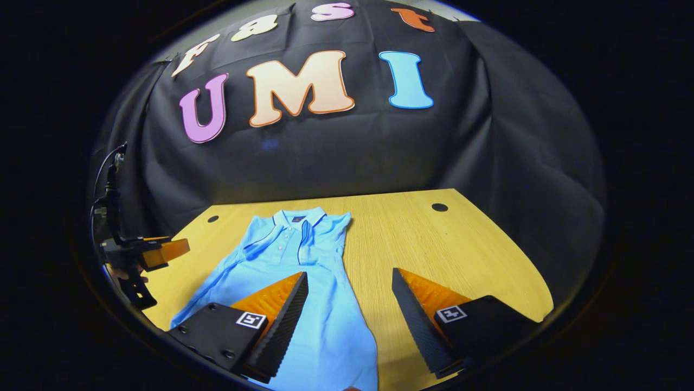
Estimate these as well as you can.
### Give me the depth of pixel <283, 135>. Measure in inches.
19.8

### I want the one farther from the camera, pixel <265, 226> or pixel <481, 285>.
pixel <265, 226>

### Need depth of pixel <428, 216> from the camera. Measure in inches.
17.7

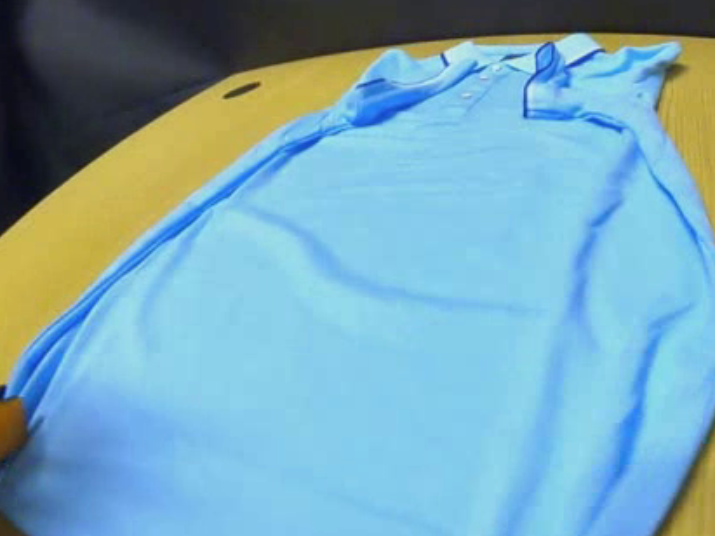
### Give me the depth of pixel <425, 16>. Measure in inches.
26.7

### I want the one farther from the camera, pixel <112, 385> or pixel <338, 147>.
pixel <338, 147>

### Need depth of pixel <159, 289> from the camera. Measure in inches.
13.4

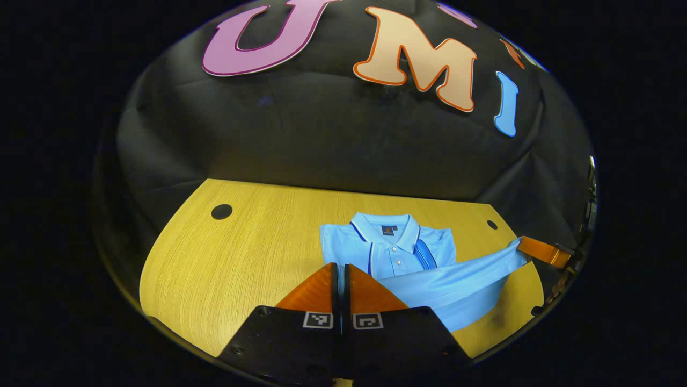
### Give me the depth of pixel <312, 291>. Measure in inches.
3.7

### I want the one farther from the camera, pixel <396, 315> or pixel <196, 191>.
pixel <196, 191>

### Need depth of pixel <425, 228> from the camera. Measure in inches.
14.5

